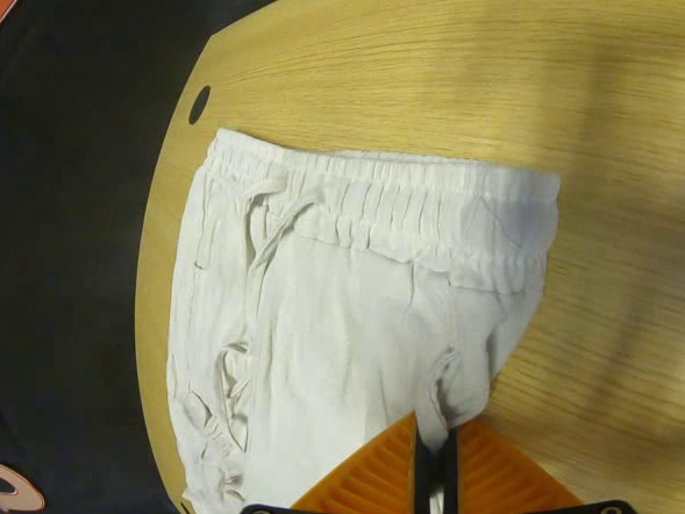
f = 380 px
[INFO] camera range to the elastic waistband at [392, 191]: 15.8 centimetres
[INFO] wooden table visible: true
